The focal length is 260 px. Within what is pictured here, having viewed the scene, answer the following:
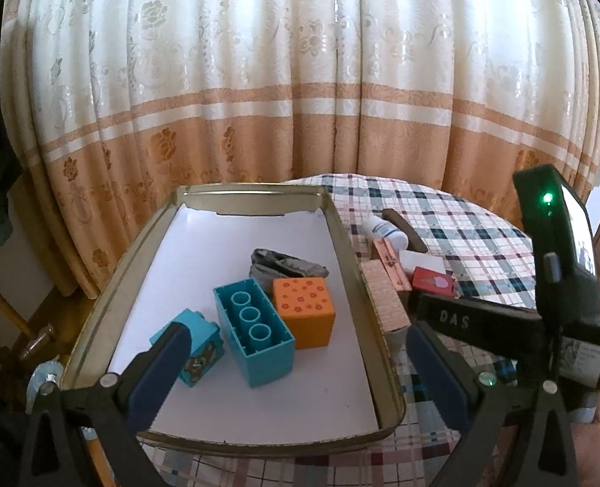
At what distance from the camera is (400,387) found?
0.12 metres

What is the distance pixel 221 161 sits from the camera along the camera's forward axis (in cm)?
50.3

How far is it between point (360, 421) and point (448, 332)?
79mm

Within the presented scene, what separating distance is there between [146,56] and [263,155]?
0.38 m

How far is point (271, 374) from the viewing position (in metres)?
0.15

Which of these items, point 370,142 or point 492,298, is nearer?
point 492,298

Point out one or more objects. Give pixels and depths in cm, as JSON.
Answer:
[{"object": "long teal block", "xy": [254, 334], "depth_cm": 14.8}, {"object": "bear", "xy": [199, 355], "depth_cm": 14.3}]

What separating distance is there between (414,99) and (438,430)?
51.4 cm

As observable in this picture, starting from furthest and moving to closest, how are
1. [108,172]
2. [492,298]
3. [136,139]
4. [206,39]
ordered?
[108,172] → [136,139] → [206,39] → [492,298]

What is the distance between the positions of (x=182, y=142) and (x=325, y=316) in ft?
1.92

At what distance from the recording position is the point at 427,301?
5.33 inches

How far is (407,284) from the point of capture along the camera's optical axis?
0.646 ft

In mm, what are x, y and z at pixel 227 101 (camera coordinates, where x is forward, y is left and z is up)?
(457, 145, 289)

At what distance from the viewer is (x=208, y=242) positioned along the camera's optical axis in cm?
28.3

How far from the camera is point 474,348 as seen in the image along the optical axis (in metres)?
0.18

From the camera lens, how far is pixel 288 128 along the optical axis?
1.569 ft

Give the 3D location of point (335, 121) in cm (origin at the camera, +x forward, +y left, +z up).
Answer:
(47.1, -7.0, 24.1)

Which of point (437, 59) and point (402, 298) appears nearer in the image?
point (402, 298)
